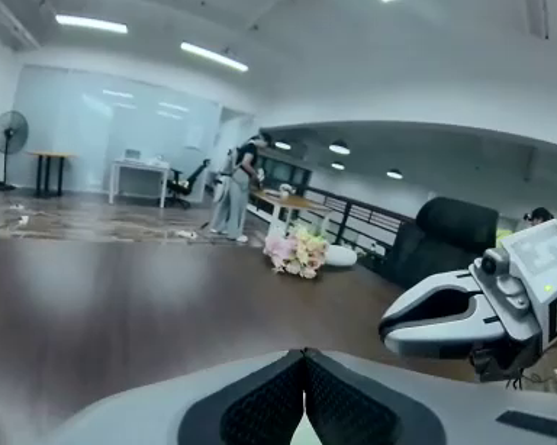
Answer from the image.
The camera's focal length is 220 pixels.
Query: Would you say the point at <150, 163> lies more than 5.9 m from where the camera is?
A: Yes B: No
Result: B
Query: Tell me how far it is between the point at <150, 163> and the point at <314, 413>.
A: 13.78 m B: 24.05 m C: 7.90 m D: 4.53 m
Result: D
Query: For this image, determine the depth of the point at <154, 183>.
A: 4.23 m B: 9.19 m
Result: A
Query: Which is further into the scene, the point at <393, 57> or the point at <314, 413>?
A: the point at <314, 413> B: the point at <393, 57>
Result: B
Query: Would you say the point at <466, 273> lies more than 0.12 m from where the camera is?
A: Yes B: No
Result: A
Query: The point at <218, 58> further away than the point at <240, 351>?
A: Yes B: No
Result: A
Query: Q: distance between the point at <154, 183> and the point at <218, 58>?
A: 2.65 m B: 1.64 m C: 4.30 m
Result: A
